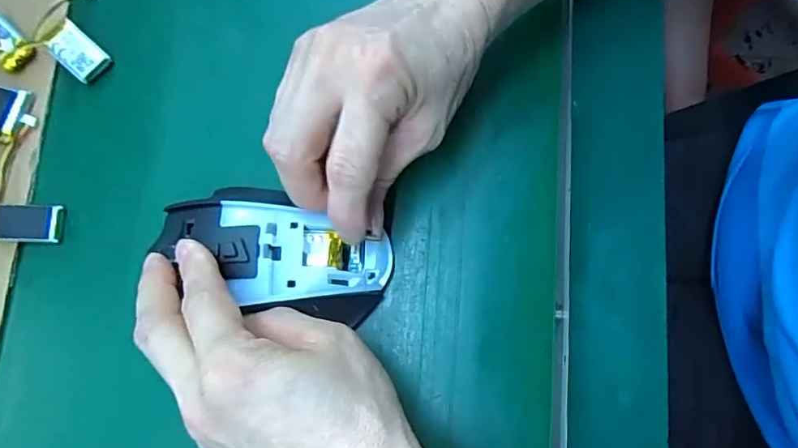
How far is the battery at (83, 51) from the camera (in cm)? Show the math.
Edges: (55, 33), (102, 74)
Real size: about 3.4 cm
Apparent size = sqrt((102 - 55)^2 + (74 - 33)^2) = 62 px
Focal length: about 510 px
Depth = focal length * real size / apparent size = 510 * 3.4 / 62 = 28.0 cm
